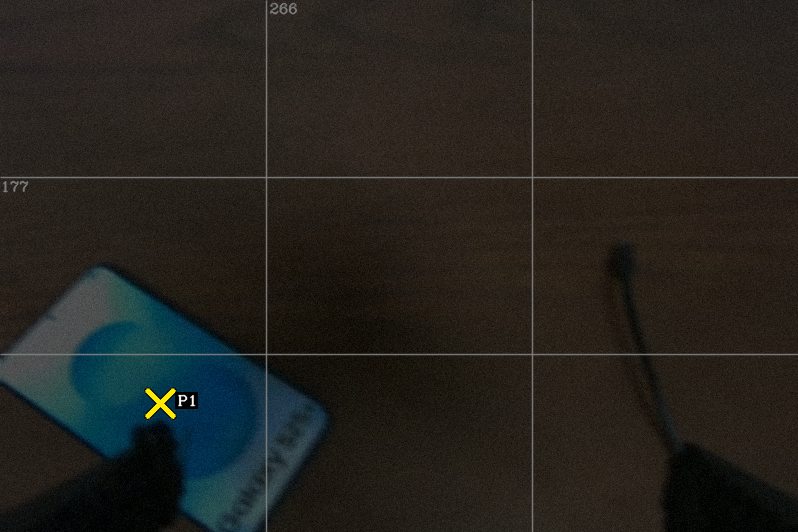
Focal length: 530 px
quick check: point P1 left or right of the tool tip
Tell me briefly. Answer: Left, as far as I can tell.
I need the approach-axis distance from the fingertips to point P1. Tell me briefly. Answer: 13.5cm or so.
